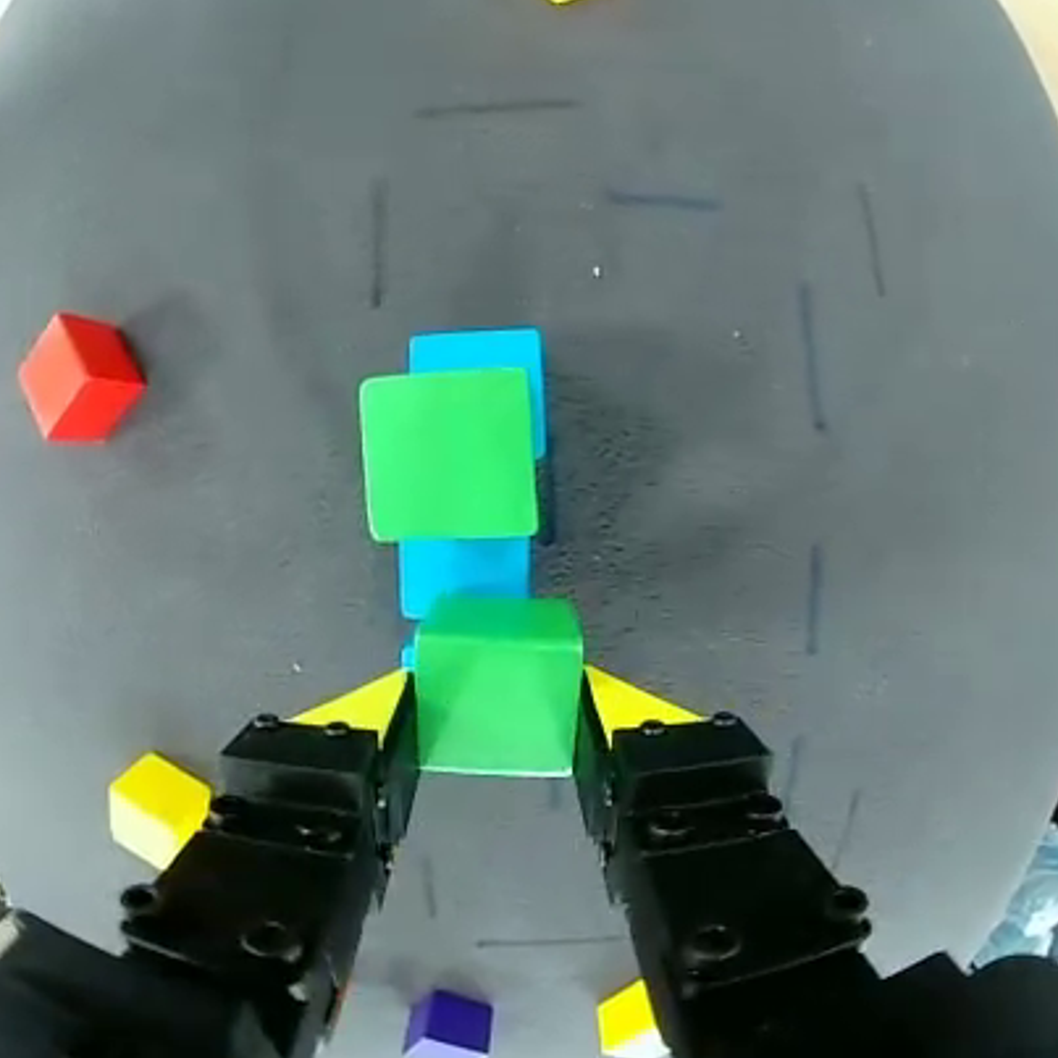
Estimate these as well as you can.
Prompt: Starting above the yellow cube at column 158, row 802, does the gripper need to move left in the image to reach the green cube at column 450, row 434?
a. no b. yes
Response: a

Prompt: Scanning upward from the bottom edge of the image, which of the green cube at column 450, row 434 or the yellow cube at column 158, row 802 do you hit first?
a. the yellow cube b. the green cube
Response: a

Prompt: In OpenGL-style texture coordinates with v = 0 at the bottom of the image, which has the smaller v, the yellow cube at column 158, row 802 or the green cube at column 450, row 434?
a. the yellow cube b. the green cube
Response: a

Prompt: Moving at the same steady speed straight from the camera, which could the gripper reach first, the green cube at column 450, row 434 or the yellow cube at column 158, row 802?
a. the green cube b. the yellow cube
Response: a

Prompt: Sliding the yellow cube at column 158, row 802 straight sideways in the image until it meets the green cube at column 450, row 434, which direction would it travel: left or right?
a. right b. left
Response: a

